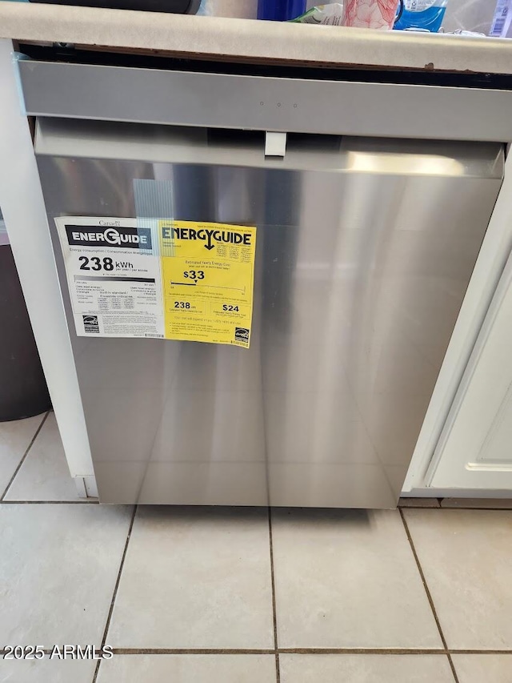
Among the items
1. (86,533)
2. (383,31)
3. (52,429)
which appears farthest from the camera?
(52,429)

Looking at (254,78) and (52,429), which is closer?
(254,78)

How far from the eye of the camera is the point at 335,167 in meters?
0.63

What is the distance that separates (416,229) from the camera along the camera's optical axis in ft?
2.21

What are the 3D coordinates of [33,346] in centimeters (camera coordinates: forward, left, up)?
(121, 61, -1)

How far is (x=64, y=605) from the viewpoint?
88cm

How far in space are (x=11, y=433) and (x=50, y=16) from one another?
1.08 meters

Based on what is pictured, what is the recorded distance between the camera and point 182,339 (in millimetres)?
755

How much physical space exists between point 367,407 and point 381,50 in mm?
570

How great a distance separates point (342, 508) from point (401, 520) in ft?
0.47

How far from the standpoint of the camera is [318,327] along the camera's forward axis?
751 millimetres

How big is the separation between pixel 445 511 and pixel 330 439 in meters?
0.45

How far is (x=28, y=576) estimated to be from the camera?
923 mm

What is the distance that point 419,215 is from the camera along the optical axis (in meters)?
0.66

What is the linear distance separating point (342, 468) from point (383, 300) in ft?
1.27

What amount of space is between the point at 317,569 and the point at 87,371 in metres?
0.64

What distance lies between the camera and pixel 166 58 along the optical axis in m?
0.66

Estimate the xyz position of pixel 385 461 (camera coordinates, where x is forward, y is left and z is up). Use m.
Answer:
(0.92, -0.27, -0.25)

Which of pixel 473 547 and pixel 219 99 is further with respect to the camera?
pixel 473 547

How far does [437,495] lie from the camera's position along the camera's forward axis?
1096 mm

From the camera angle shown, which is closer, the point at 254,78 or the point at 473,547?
the point at 254,78

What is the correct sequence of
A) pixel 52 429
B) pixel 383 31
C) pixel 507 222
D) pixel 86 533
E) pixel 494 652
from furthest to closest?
pixel 52 429, pixel 86 533, pixel 494 652, pixel 507 222, pixel 383 31

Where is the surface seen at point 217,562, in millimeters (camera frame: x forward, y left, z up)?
(968, 85, -482)
